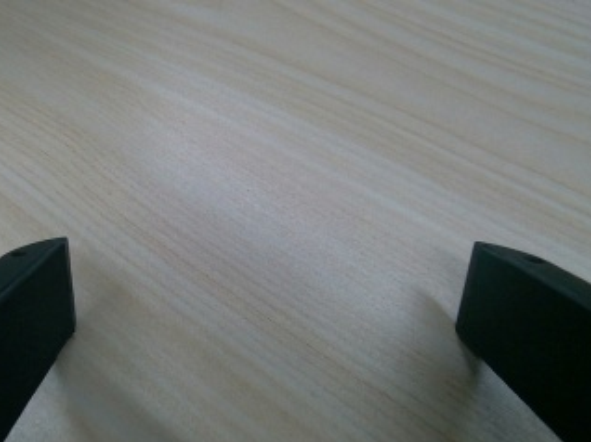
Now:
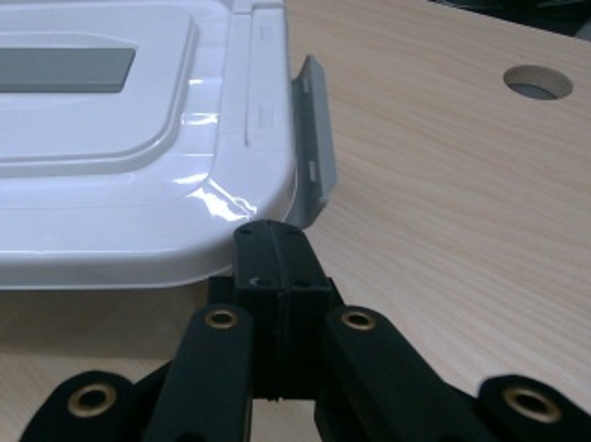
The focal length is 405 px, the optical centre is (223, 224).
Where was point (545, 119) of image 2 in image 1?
out of view
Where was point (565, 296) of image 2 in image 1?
out of view
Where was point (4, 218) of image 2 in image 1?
out of view
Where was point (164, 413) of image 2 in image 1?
on the gripper
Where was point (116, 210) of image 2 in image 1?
out of view
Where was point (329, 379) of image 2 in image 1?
on the gripper
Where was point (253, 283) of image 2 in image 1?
on the gripper
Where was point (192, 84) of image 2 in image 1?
out of view
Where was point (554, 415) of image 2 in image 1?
on the gripper
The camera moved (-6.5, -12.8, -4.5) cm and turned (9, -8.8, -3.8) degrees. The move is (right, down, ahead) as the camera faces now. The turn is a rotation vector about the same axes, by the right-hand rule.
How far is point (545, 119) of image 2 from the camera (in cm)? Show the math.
Match in image 1: out of view, so can't triangulate
Depth ≈ 30.0 cm
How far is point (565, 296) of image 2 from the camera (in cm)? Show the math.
Match in image 1: out of view, so can't triangulate
Depth ≈ 21.8 cm
